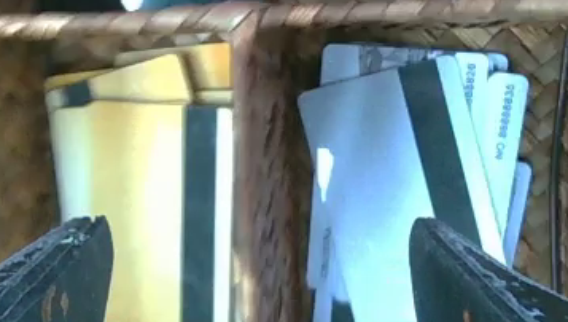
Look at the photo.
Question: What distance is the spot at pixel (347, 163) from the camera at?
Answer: It's about 24 cm away.

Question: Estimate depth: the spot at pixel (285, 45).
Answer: The spot at pixel (285, 45) sits about 22 cm away.

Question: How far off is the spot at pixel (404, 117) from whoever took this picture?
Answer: I'd estimate 23 cm.

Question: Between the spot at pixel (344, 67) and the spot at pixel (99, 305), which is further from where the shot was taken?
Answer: I think the spot at pixel (344, 67).

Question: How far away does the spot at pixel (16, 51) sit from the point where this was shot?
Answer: Estimated at 24 cm.

